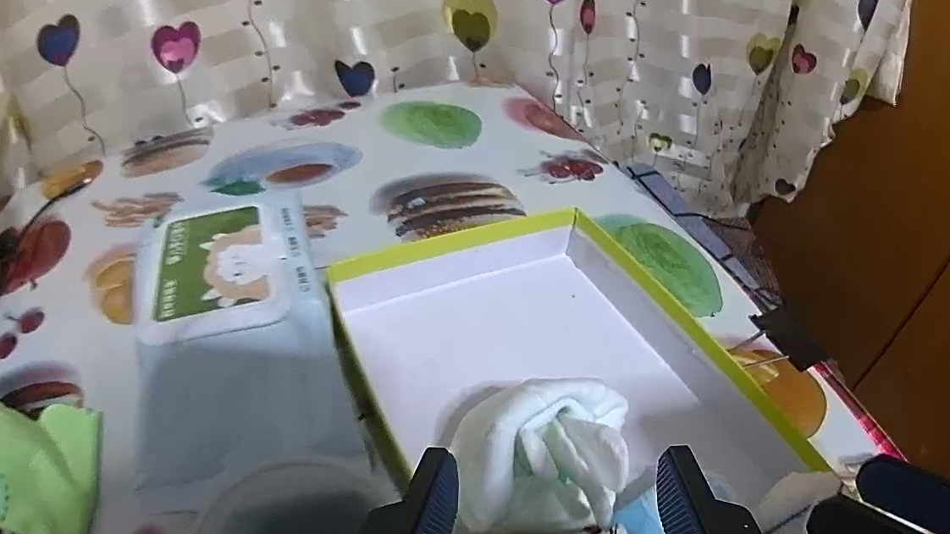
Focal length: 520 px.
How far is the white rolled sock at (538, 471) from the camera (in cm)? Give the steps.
True size ≈ 5.3 cm
Edges: (538, 379), (538, 531)
Apparent size = 531 - 379 = 152 px
Distance = focal length × true size / apparent size = 520 × 5.3 / 152 = 18.1 cm
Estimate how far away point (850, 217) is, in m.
0.834
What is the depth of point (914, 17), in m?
0.600
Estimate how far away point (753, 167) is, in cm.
88.0
